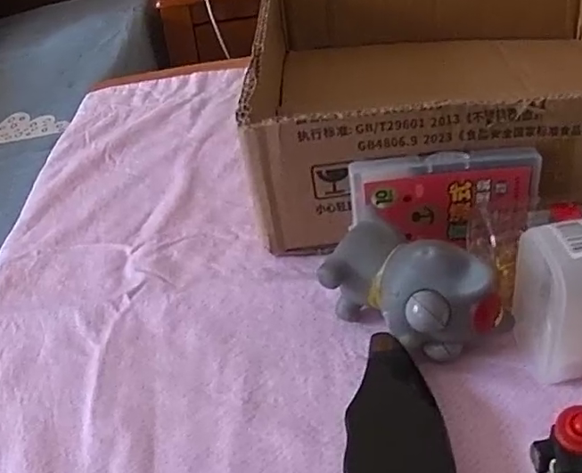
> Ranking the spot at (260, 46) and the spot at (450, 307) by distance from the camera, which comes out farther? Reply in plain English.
Out of the spot at (260, 46) and the spot at (450, 307), the one further from the camera is the spot at (260, 46).
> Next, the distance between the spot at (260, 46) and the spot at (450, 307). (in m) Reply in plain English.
distance from the spot at (260, 46) to the spot at (450, 307) is roughly 0.208 m
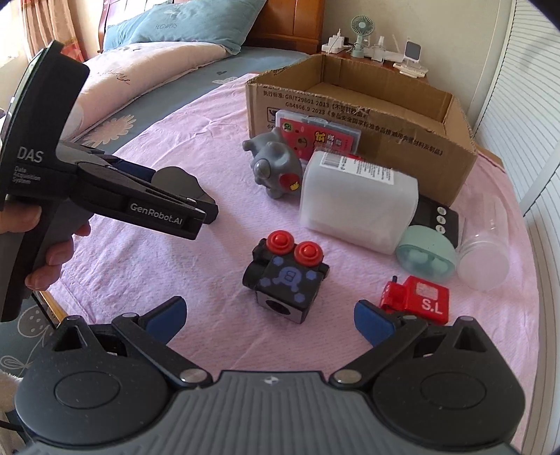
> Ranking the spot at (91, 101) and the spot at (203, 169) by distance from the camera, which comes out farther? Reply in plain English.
Out of the spot at (91, 101) and the spot at (203, 169), the one further from the camera is the spot at (91, 101).
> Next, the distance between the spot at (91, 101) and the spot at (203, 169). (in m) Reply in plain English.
distance from the spot at (91, 101) to the spot at (203, 169) is roughly 0.495 m
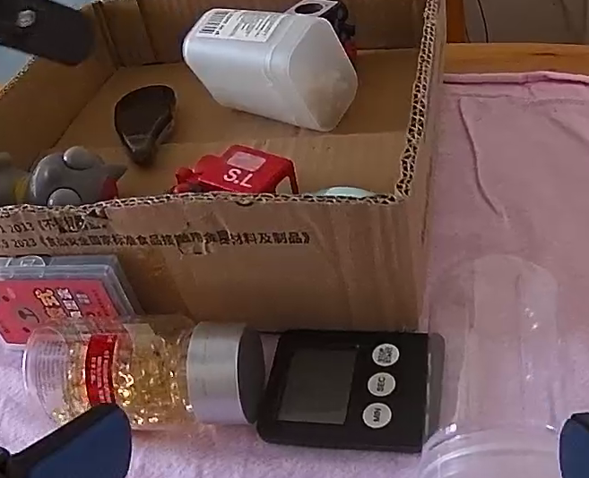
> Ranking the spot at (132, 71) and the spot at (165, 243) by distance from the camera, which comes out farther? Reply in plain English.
Out of the spot at (132, 71) and the spot at (165, 243), the one further from the camera is the spot at (132, 71).
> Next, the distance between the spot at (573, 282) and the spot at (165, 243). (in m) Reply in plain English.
distance from the spot at (573, 282) to the spot at (165, 243) is roughly 0.175 m
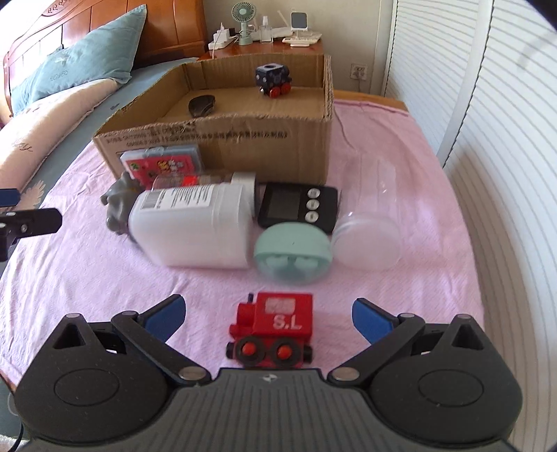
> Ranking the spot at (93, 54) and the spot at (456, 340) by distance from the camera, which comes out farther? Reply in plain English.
Out of the spot at (93, 54) and the spot at (456, 340), the one further from the camera is the spot at (93, 54).
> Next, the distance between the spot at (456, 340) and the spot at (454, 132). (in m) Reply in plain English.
distance from the spot at (456, 340) to the spot at (454, 132) is roughly 0.602 m
